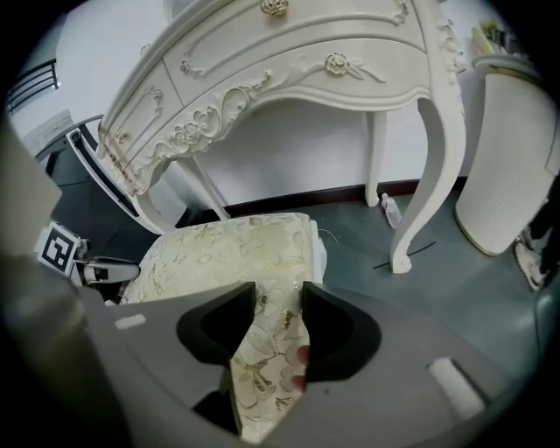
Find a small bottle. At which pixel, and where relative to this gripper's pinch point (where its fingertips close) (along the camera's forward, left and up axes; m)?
(390, 210), offset (0.449, -0.560, 0.108)

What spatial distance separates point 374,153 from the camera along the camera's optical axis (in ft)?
1.42

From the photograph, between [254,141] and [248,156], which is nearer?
[254,141]

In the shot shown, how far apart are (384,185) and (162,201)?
1.25m

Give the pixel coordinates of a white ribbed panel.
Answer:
[507,166]

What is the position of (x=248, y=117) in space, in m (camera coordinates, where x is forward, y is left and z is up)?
(0.487, 0.140, 0.455)

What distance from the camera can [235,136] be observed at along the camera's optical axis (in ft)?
1.84

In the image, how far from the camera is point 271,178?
715 mm

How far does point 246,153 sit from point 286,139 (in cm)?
21.7

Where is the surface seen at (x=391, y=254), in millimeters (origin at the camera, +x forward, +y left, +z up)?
(375, -384, -114)

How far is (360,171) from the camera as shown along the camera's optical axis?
1.944 ft

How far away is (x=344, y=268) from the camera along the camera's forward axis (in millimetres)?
487

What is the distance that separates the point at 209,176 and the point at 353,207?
87.5 cm

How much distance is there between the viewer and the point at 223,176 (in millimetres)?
745

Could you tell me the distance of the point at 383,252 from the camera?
1.533 ft

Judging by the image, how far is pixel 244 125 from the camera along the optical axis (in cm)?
51.6

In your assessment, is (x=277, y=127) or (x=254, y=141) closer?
(x=277, y=127)

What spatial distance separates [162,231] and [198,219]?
38.0 centimetres

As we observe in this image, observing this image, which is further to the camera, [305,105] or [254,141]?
[254,141]

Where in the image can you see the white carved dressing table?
[290, 60]

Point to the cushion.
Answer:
[227, 255]
